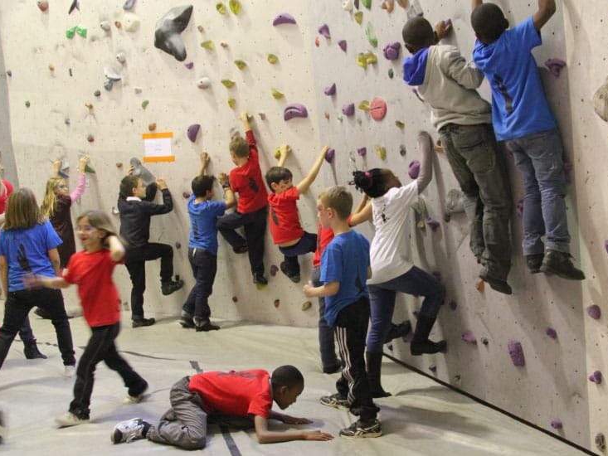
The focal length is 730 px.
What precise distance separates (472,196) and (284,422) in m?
1.39

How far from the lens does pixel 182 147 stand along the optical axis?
600 cm

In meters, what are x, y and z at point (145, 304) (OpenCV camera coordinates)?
(-1.38, 0.67, 6.50)

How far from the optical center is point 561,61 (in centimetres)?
290

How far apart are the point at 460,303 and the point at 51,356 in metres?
2.77

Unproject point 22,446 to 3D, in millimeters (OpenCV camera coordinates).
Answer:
(-1249, 972, 3336)

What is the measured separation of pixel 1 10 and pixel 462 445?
578 cm

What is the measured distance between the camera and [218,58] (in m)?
5.67

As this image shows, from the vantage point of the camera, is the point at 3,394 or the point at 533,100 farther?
the point at 3,394

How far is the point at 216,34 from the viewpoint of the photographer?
5631 millimetres

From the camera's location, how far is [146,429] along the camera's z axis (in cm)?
331

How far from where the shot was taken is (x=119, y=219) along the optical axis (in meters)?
6.45

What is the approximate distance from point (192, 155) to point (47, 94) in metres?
1.70

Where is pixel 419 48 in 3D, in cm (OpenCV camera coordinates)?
(55, -86, 351)

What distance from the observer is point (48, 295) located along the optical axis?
411cm

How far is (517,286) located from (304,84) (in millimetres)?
2432

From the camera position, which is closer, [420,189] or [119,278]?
[420,189]

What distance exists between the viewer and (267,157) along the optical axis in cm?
549

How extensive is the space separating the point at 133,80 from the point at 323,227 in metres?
2.85

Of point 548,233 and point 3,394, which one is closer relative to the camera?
point 548,233

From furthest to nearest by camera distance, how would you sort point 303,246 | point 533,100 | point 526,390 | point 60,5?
point 60,5
point 303,246
point 526,390
point 533,100

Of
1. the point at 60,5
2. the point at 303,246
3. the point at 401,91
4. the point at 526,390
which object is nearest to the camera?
the point at 526,390

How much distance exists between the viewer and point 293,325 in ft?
18.4
